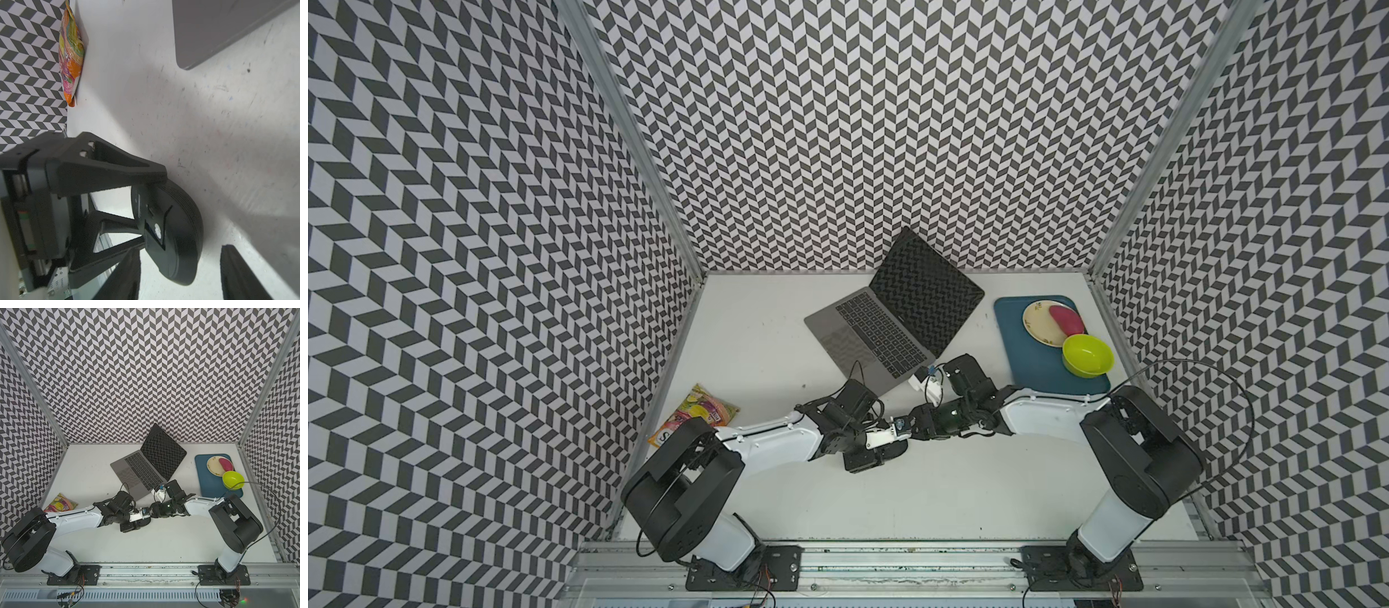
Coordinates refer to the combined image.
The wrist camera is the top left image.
Is the grey laptop at (x=214, y=30) on the gripper's right or left side? Answer in a sentence.
Answer: To line up with the grey laptop at (x=214, y=30), the gripper must shift right.
Which is closest to the gripper fingers — the colourful snack bag at (x=70, y=57) or the black mouse at (x=177, y=228)? Answer in a sentence.
Answer: For the colourful snack bag at (x=70, y=57) versus the black mouse at (x=177, y=228), the item nearer the tool tip is the black mouse.
Find the distance between the grey laptop at (x=214, y=30) and the camera. Answer in millimetres. Answer in a sentence.
Answer: Seen from the camera, the grey laptop at (x=214, y=30) lies at a depth of 102 mm.
How much higher or lower than the tool line is the grey laptop at (x=214, y=30), as seen by the wrist camera, in millimetres? Answer in a sentence.
Answer: In the gripper frame, the vertical correction needed to align with the grey laptop at (x=214, y=30) is 105 mm up.
